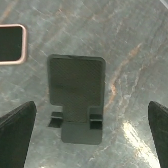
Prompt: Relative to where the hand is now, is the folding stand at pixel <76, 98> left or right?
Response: Left.

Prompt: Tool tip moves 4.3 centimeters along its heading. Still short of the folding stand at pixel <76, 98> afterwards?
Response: Yes.

